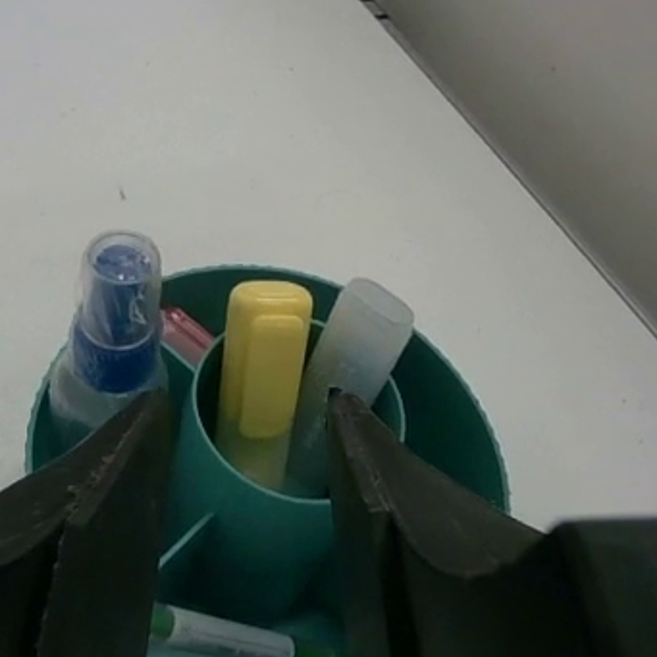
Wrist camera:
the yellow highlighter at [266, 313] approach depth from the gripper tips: 5.1 cm
